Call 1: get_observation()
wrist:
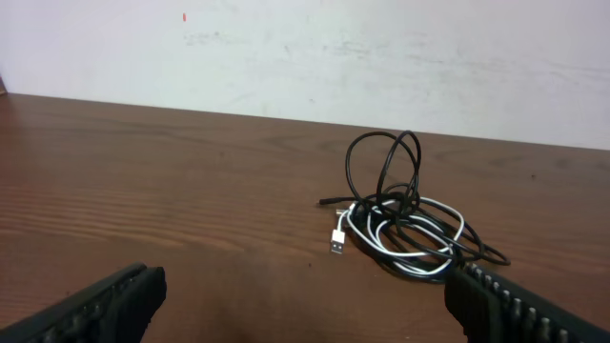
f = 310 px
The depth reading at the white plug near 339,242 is 329 millimeters.
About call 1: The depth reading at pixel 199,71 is 552 millimeters.
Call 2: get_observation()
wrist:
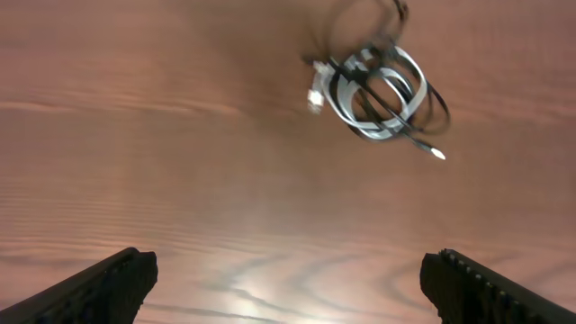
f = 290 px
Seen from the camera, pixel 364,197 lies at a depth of 382 millimeters.
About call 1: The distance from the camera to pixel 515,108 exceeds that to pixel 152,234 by 265 millimeters.
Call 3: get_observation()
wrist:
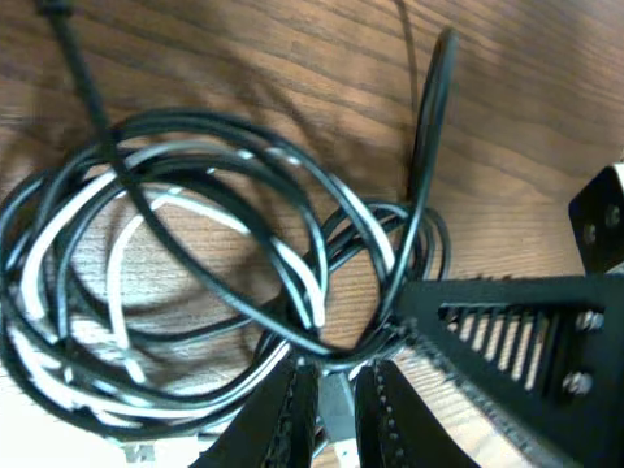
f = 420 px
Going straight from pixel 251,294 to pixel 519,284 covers 109 millimeters.
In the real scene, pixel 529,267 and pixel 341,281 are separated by 178 millimeters, point to point.
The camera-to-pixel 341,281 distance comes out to 214 millimeters.
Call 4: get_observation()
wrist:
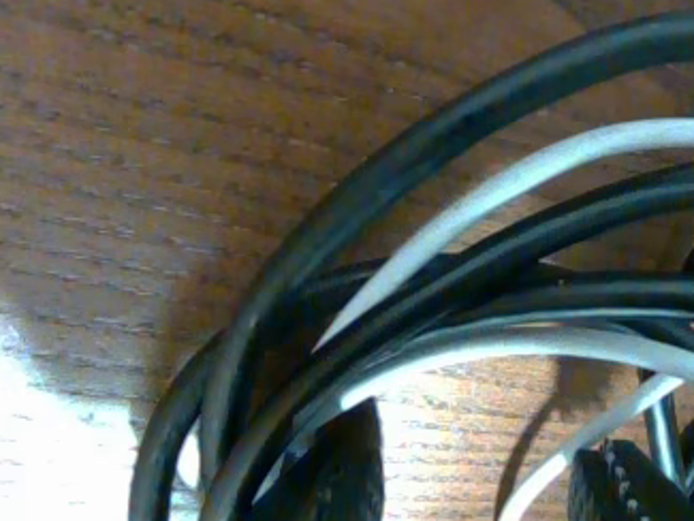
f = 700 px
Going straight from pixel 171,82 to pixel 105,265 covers 21 millimeters.
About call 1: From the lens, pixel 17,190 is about 358 millimeters away.
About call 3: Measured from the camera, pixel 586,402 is 114 millimeters away.
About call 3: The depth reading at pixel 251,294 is 189 millimeters.
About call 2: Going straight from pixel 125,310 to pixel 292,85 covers 346 millimeters.
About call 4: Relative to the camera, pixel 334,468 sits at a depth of 79 millimeters.
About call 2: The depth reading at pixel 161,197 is 373 millimeters.
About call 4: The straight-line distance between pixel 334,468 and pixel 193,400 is 18 millimeters.
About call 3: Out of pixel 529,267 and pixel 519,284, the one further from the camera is pixel 529,267.
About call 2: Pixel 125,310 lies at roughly 83 millimeters from the camera.
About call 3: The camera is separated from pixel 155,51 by 146 millimeters.
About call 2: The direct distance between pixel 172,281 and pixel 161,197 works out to 106 millimeters.
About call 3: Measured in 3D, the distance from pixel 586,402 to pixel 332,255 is 110 millimeters.
